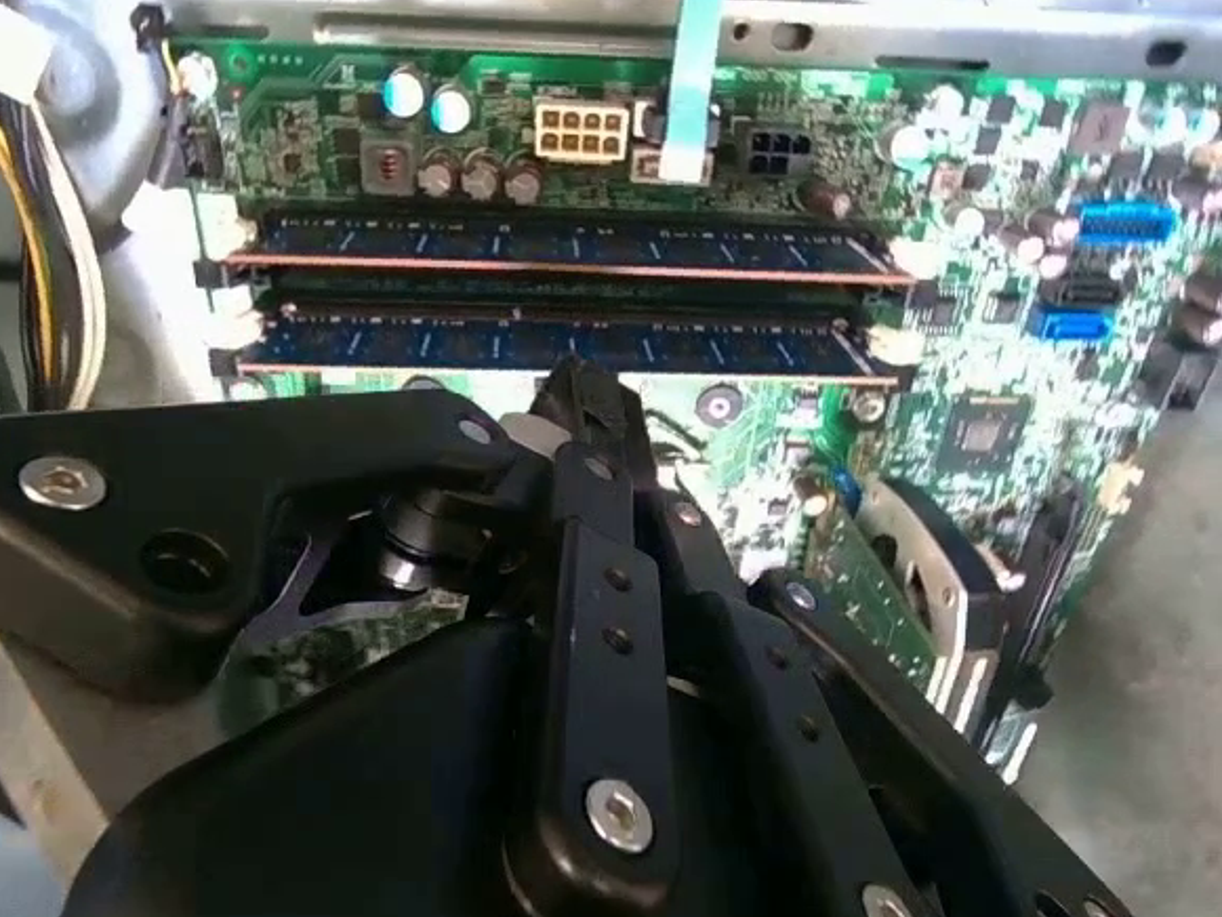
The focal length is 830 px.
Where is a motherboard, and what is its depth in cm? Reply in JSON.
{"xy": [474, 242], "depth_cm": 16.7}
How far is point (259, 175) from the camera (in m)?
0.181
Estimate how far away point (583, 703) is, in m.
0.071
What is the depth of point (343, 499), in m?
0.093
